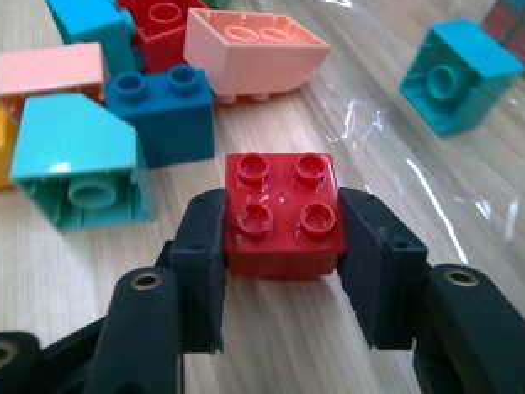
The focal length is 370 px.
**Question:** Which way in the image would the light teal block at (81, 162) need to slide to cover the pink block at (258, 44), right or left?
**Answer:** right

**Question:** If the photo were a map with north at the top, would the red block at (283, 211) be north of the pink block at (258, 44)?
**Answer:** no

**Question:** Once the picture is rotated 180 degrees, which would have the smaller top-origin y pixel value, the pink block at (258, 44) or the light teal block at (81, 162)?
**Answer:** the light teal block

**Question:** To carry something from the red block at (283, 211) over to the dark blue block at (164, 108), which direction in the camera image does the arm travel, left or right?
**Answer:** left

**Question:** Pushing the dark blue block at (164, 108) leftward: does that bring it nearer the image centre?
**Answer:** no

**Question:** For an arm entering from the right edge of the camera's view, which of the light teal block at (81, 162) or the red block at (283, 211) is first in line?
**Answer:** the red block

